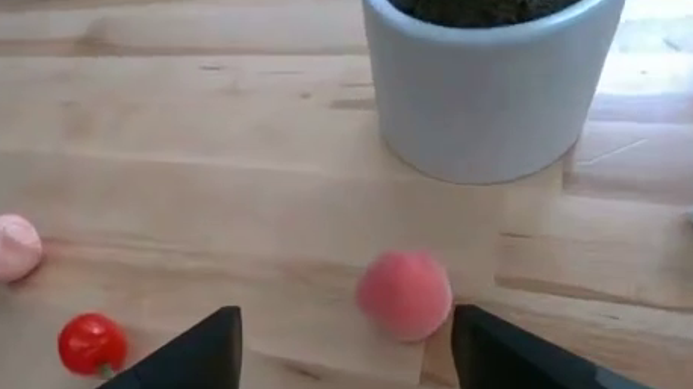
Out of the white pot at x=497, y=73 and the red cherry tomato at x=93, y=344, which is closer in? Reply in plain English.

Looking at the white pot at x=497, y=73 and the red cherry tomato at x=93, y=344, the camera sits closer to the white pot.

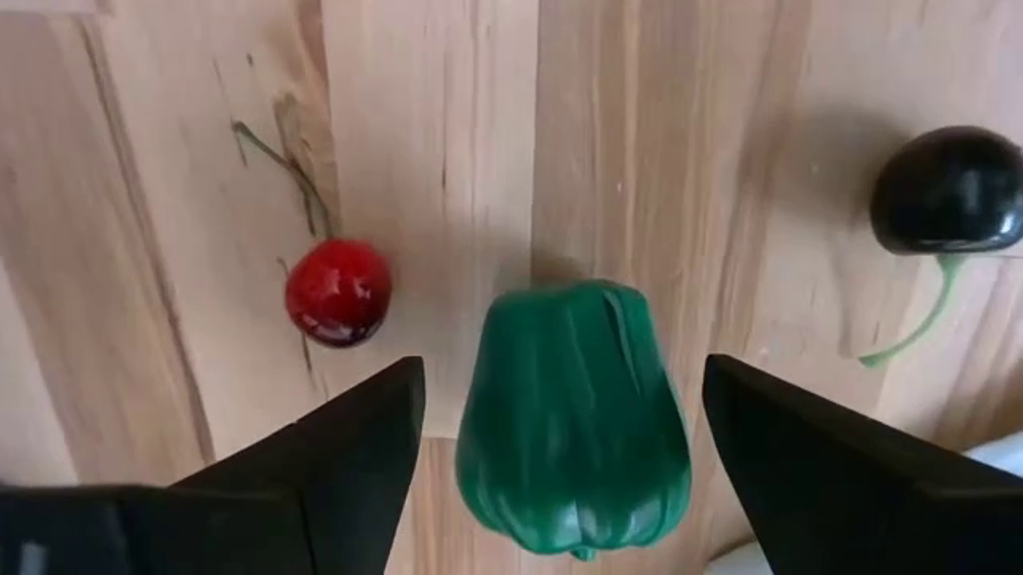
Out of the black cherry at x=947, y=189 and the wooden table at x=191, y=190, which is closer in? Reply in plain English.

Looking at the black cherry at x=947, y=189 and the wooden table at x=191, y=190, the camera sits closer to the black cherry.

